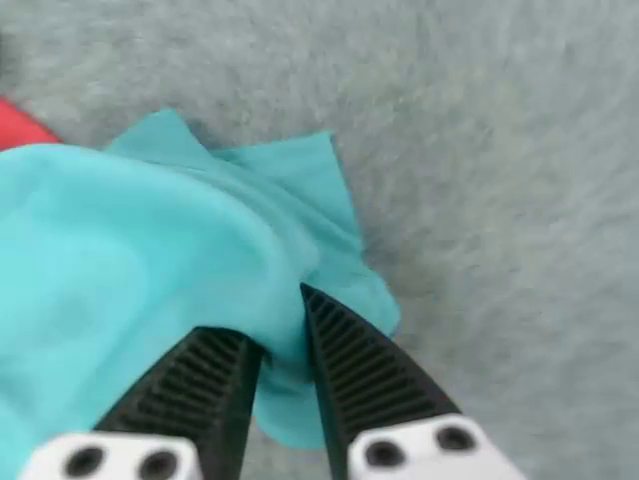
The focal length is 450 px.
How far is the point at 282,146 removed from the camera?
0.207 m

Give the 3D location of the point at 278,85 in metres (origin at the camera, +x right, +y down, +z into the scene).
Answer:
(-0.018, -0.072, 0.220)

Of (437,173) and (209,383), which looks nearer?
(209,383)

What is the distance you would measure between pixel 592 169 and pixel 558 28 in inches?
3.05

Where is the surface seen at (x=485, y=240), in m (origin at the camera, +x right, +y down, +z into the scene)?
(0.086, 0.003, 0.228)

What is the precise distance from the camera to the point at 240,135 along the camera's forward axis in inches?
8.51

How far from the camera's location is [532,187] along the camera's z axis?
0.234 m

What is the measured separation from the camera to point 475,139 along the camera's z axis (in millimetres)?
232

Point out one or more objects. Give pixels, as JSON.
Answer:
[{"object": "teal shirt", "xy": [131, 260]}]

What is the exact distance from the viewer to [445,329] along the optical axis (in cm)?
22.2

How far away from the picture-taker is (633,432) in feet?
0.755

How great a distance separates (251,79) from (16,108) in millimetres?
106

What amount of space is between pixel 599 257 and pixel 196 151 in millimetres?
208

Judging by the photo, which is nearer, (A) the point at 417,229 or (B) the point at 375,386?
(B) the point at 375,386

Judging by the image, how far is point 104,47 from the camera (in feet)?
0.692

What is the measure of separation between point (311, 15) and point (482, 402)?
20.7cm

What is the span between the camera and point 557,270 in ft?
0.761

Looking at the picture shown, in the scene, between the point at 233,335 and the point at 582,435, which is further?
the point at 582,435
